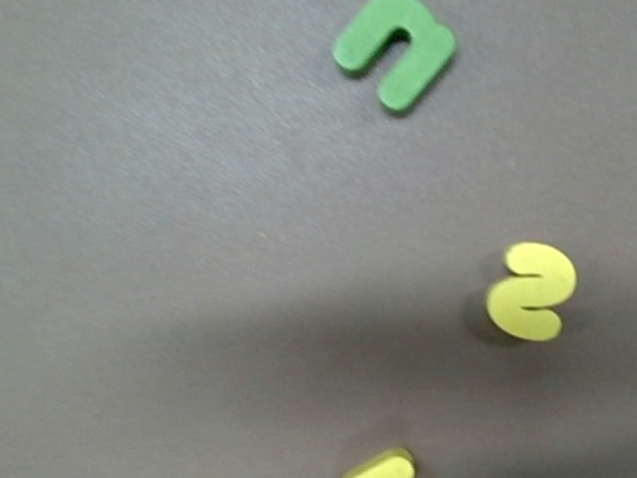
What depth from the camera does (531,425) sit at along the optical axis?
0.539 ft

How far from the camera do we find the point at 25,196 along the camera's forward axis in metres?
0.174

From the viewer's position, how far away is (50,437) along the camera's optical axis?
0.176 meters

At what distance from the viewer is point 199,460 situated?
0.173 metres

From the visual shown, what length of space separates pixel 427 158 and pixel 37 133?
0.098m

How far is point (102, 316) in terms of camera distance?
0.174 metres

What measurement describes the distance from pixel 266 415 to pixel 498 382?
6.3 centimetres

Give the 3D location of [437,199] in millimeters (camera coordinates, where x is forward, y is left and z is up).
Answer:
(165, -31, 10)

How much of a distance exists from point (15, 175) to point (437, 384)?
0.393 ft

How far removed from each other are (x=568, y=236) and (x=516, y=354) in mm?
34

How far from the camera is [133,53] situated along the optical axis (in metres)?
0.171

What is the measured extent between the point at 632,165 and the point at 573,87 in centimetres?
2.6

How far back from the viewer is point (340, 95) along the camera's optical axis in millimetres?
167

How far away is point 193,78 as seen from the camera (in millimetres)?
170

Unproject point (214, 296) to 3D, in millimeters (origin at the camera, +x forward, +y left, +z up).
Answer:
(171, 26, -15)

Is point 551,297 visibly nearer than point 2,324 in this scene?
Yes

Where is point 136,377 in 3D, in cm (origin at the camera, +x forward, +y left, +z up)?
(17.3, 4.7, -3.7)

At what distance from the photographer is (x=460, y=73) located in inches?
6.45

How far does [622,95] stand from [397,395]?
9.8cm
